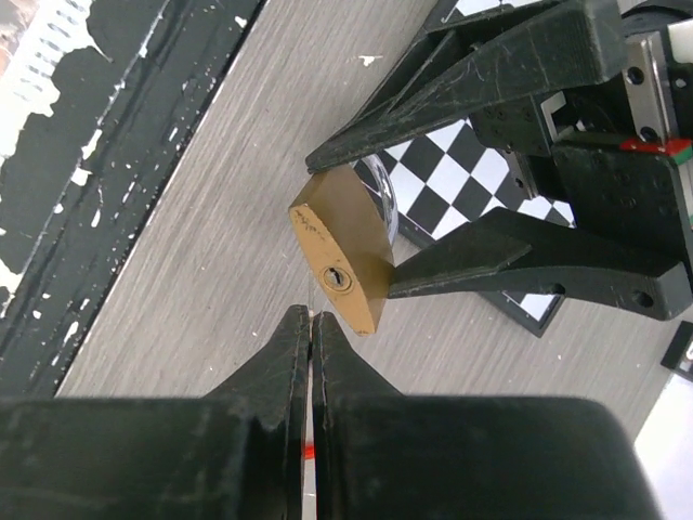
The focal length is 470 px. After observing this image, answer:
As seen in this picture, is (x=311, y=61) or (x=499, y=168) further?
(x=499, y=168)

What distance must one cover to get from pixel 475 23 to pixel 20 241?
13.59 inches

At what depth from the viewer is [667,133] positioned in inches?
5.93

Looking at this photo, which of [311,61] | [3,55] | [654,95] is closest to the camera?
[654,95]

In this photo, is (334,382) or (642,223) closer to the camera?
(334,382)

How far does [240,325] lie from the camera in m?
0.422

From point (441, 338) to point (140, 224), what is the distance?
0.324 m

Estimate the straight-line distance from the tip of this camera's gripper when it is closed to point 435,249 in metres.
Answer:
0.106

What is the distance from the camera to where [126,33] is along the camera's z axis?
342mm

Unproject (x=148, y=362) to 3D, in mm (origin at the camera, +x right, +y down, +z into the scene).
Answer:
(-172, 89, 396)

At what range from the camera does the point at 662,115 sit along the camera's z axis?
0.148 m

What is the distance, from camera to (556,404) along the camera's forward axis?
35 millimetres

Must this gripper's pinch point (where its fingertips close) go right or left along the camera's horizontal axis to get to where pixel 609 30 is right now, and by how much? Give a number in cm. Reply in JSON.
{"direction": "right", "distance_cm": 8.2}

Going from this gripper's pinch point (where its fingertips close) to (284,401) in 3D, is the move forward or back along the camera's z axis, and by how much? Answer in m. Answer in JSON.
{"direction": "back", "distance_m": 0.075}

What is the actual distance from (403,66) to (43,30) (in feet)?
0.916

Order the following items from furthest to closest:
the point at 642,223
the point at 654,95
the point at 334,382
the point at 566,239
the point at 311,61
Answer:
the point at 311,61, the point at 566,239, the point at 642,223, the point at 654,95, the point at 334,382

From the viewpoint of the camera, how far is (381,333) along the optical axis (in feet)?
1.580

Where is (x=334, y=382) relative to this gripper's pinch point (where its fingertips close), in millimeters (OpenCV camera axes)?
(9, 5, -65)

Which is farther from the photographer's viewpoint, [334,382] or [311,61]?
[311,61]

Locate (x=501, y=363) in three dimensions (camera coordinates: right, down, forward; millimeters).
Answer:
(179, 120, 552)

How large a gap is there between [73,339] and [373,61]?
352mm

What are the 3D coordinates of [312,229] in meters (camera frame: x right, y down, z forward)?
(-0.013, -0.012, 0.182)

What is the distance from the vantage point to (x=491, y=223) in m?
0.234

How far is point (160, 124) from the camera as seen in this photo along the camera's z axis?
366 mm

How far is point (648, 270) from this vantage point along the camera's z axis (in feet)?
0.546

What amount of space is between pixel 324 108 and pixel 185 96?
119 millimetres

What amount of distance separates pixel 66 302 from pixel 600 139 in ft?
1.235
